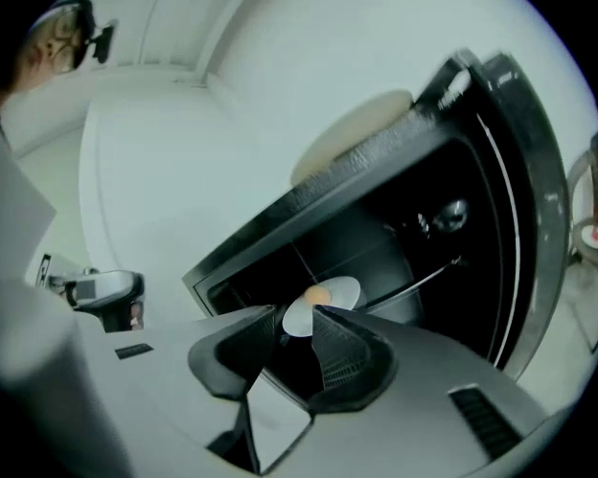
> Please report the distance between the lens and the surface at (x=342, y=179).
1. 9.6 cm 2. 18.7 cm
1. 9.6 cm
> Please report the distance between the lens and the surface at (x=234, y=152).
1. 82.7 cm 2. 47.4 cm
1. 82.7 cm
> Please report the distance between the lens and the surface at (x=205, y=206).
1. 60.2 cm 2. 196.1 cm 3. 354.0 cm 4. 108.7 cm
1. 60.2 cm
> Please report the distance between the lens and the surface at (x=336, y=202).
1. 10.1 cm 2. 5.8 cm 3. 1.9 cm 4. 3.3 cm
1. 10.1 cm
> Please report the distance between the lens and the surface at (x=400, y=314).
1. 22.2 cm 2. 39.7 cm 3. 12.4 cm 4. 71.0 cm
2. 39.7 cm
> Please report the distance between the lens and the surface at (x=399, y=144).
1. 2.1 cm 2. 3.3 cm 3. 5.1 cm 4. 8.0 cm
4. 8.0 cm
